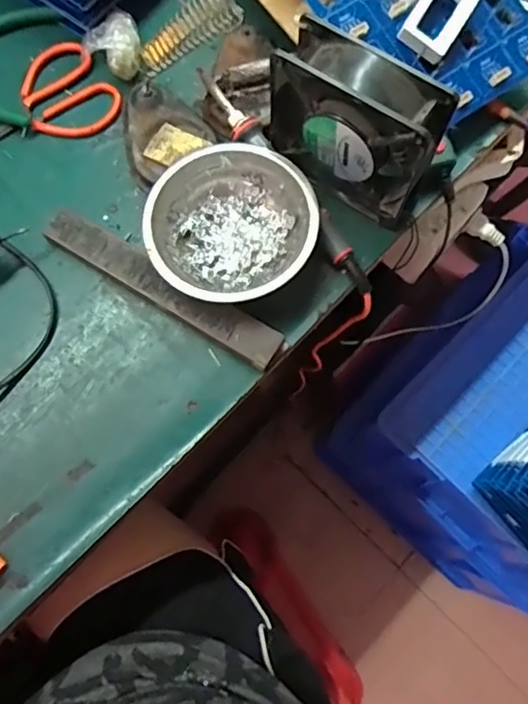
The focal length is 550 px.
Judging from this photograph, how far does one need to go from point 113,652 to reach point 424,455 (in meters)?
0.444

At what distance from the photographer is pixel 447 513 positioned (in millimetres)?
843

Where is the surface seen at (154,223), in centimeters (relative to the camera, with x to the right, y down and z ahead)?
(-8.4, -9.9, 42.3)

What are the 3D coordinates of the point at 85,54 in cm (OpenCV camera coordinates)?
(-15.5, -25.8, 47.7)

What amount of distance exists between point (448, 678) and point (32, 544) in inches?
44.81

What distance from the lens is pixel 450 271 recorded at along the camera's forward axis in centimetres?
106.8

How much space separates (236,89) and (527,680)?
128.7 centimetres

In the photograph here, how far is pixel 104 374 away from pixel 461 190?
360 mm

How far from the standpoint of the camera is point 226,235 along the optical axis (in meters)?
0.440

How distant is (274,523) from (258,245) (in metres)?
0.914

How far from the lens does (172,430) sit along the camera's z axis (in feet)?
1.331

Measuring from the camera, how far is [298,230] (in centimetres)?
42.5

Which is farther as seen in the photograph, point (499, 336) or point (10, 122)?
point (499, 336)

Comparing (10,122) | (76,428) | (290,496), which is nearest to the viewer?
(76,428)

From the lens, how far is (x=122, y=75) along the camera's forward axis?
0.480m

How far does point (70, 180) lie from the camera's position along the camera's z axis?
18.36 inches

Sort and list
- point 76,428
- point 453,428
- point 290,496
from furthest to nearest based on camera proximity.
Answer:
1. point 290,496
2. point 453,428
3. point 76,428

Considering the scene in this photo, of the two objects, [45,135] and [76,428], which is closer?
[76,428]

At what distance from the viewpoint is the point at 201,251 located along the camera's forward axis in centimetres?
43.8

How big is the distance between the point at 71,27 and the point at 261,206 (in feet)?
0.865

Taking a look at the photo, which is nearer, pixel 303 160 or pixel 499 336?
pixel 303 160

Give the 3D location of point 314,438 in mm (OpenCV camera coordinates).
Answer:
(109, 185, 1187)

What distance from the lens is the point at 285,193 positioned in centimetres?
43.2
